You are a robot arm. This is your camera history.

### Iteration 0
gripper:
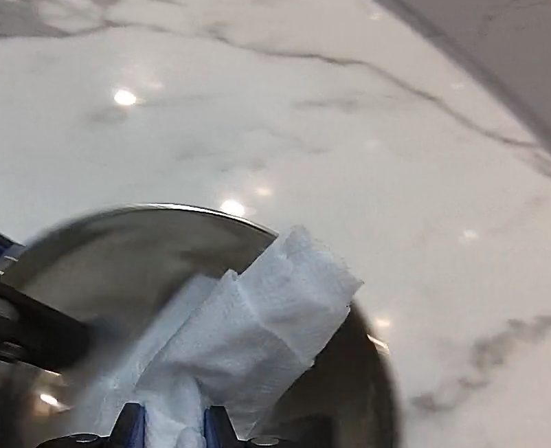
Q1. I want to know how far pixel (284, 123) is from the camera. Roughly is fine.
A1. 30 cm

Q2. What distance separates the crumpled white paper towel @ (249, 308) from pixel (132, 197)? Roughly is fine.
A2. 13 cm

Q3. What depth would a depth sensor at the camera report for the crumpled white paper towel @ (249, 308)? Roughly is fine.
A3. 13 cm

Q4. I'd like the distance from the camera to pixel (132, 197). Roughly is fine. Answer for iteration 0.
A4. 24 cm


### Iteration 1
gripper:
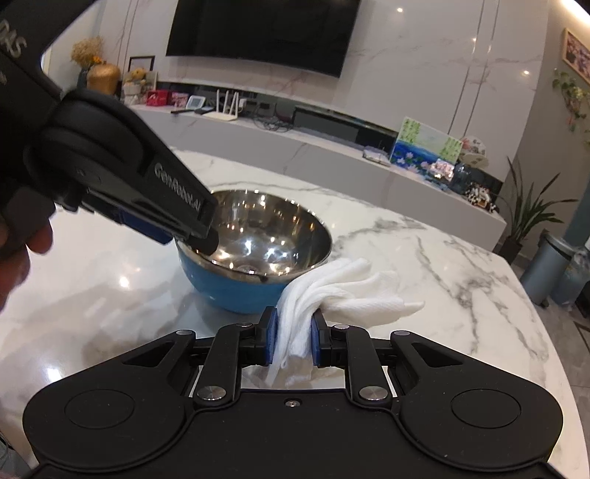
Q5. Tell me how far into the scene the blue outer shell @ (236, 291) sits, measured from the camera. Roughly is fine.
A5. 18 cm

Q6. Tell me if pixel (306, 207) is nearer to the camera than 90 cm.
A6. yes

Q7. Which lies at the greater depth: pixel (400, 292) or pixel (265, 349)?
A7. pixel (400, 292)

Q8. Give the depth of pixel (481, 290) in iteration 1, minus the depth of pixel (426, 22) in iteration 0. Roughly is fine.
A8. -93 cm

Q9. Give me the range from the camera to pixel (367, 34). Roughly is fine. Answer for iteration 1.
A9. 116 cm

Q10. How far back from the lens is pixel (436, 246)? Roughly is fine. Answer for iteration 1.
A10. 45 cm

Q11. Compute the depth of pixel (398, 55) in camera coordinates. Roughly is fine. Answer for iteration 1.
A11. 119 cm

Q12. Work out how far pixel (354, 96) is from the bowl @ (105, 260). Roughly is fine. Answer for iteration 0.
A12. 24 cm

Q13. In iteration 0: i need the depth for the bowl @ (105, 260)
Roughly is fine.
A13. 14 cm

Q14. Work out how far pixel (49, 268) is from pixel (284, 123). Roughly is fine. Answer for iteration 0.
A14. 19 cm

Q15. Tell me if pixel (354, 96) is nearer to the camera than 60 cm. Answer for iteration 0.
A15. yes

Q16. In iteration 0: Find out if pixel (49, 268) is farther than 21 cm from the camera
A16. no

